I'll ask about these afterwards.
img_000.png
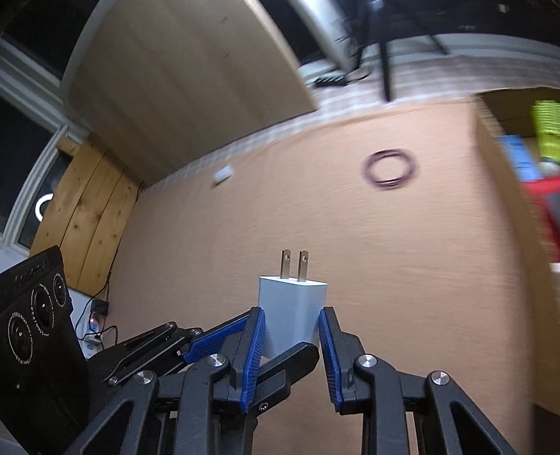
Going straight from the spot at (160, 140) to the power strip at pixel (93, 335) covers 0.52 m.
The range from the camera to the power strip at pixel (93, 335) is 0.45 m.
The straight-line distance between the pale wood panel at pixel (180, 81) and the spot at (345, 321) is 0.43 m.
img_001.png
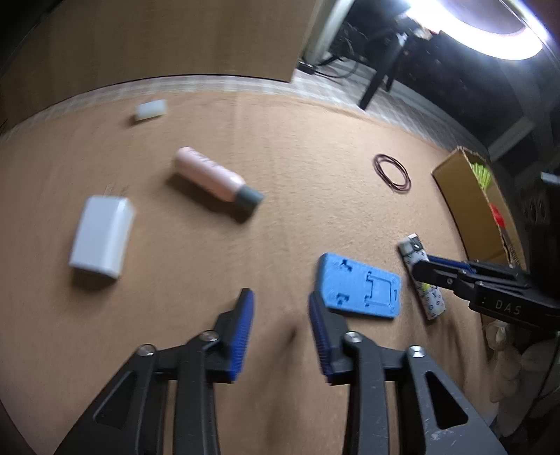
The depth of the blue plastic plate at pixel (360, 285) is 0.15 m.
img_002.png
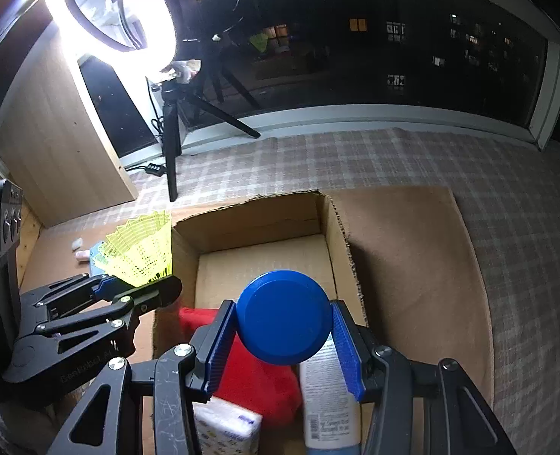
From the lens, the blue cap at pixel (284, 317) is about 0.10 m away.
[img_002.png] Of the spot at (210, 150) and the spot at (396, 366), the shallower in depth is the spot at (396, 366).
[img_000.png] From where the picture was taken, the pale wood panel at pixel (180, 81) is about 0.34 m away.
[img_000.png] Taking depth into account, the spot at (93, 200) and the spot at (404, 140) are 0.77 m apart.
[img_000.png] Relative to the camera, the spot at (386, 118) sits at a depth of 0.25 m.
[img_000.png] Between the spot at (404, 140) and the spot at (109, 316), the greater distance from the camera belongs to the spot at (109, 316).
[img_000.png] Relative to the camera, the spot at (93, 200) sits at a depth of 0.57 m.
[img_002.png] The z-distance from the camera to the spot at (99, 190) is 0.38 m.
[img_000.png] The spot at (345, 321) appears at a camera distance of 0.18 m.
